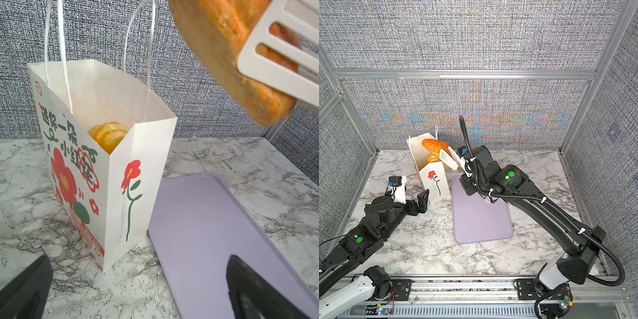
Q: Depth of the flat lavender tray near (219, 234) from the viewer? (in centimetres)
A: 42.9
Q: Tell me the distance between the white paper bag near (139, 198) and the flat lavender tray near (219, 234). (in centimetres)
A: 25.3
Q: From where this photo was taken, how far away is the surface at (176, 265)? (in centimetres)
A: 35.5
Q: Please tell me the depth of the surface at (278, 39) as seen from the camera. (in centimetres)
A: 12.8
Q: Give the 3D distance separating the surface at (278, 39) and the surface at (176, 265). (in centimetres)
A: 35.5
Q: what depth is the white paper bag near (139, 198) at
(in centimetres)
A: 27.0
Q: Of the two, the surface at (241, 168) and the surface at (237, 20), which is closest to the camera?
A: surface at (237, 20)
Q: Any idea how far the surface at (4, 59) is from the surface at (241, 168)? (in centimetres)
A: 74.4
